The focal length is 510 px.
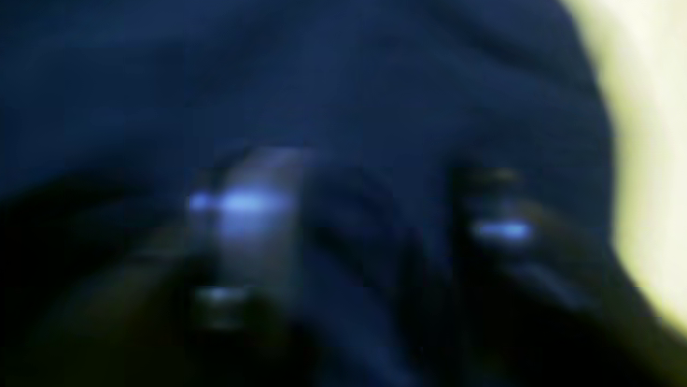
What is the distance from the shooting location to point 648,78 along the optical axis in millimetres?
274

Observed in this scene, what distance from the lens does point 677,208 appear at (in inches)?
10.62

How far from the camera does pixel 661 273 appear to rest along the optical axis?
0.258m

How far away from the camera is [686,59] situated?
29.2cm

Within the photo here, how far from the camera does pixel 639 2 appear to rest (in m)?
0.280

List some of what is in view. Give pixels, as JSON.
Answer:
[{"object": "T-shirt", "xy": [139, 56]}]
